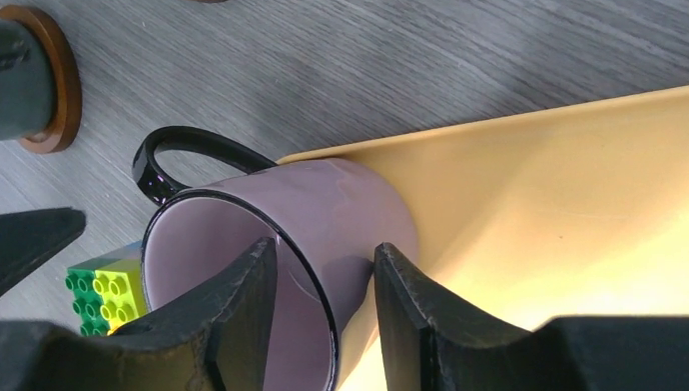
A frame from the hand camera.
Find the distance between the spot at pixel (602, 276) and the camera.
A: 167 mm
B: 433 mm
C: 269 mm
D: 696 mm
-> A
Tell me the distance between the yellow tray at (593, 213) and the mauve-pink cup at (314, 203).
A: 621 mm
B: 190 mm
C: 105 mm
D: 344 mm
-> C
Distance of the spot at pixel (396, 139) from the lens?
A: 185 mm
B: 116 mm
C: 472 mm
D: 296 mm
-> A
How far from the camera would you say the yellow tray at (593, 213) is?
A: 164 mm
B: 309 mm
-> A
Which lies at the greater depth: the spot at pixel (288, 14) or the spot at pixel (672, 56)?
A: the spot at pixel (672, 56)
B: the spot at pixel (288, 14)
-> B
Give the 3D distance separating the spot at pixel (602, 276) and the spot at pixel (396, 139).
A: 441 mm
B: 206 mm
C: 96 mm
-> C
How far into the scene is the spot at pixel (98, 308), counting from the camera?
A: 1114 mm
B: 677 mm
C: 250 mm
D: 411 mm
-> C
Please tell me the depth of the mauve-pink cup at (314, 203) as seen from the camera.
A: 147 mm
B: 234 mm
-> A
